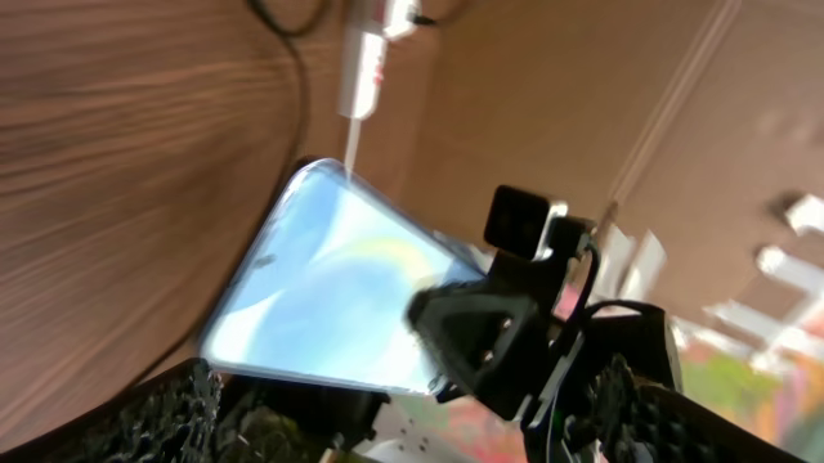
**Question:** The distance from the gripper fingertips to the phone is what (inches)?
**Answer:** 2.4 inches

